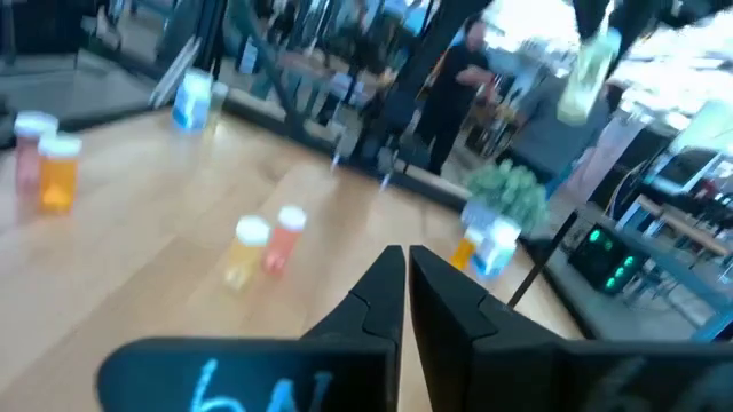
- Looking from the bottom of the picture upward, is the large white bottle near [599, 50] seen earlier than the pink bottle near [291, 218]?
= no
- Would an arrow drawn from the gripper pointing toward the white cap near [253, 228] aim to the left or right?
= left
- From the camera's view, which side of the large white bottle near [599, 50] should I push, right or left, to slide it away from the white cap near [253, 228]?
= left
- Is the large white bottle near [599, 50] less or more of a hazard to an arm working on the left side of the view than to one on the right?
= less
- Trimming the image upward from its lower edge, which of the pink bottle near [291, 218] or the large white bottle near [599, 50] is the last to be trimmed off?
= the large white bottle
